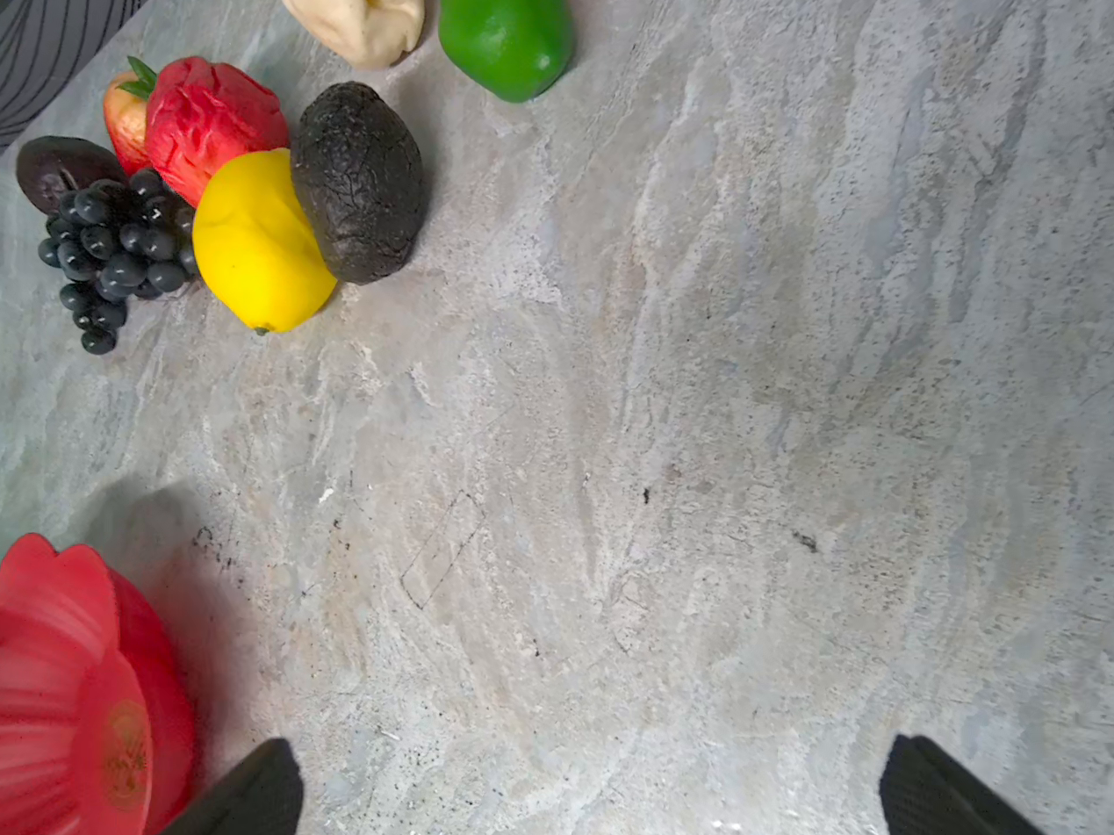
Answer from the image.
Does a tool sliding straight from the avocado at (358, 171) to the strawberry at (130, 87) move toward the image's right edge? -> no
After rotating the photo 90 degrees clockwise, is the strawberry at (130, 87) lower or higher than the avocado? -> higher
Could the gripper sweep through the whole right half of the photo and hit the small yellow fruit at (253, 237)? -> no
